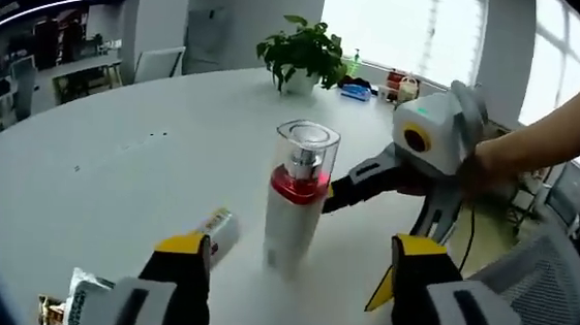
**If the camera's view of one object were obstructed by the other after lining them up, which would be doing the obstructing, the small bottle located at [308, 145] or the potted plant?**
the small bottle

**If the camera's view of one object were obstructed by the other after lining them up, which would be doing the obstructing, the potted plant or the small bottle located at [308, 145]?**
the small bottle

